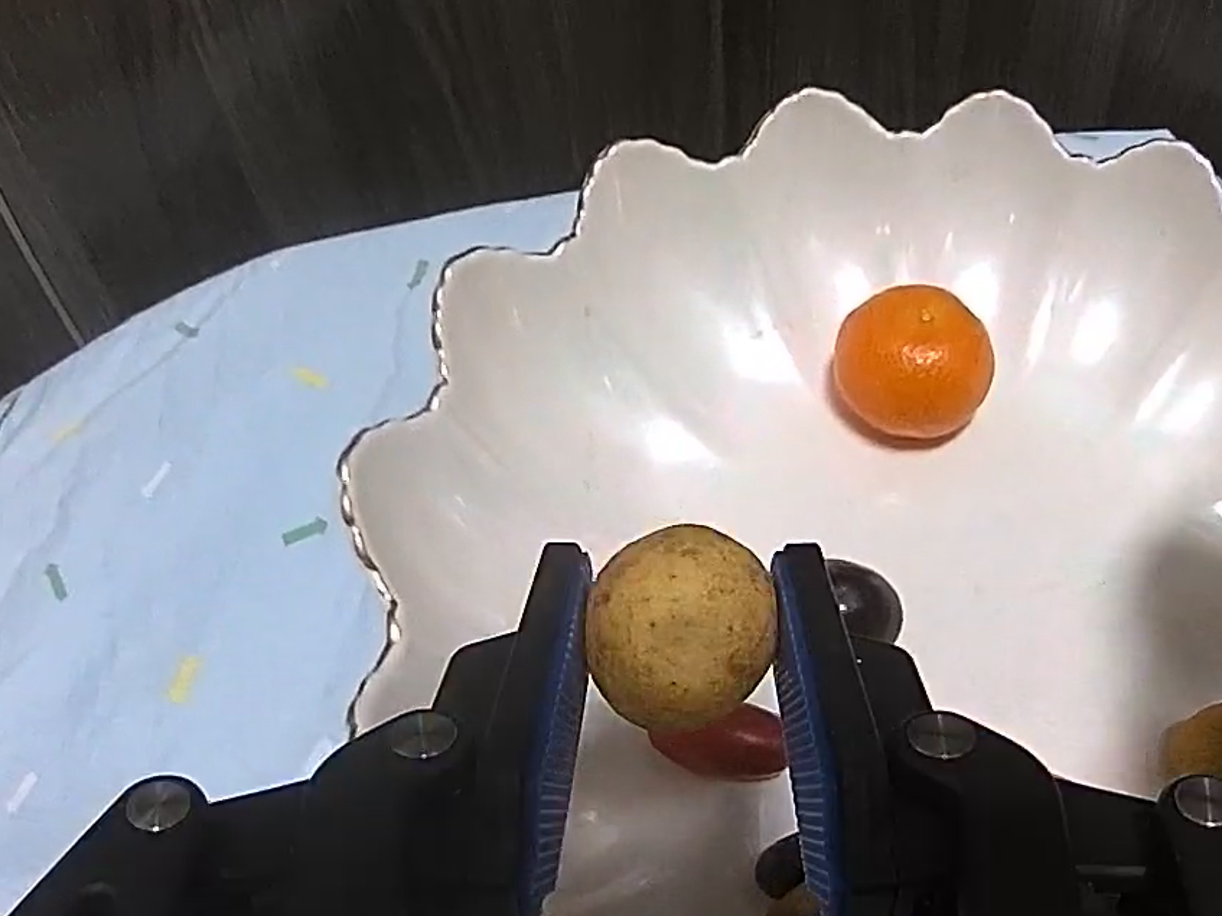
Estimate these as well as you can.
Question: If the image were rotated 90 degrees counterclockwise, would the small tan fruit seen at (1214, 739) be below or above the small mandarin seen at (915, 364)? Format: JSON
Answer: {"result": "above"}

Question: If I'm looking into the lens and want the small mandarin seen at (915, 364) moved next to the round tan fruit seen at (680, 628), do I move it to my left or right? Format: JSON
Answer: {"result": "right"}

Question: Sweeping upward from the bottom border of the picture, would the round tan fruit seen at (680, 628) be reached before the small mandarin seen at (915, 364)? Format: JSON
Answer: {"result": "yes"}

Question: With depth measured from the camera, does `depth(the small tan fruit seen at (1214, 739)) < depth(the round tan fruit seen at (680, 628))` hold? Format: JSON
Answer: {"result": "no"}

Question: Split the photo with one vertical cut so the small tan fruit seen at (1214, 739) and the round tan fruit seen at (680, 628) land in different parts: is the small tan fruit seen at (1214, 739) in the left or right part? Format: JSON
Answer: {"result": "right"}

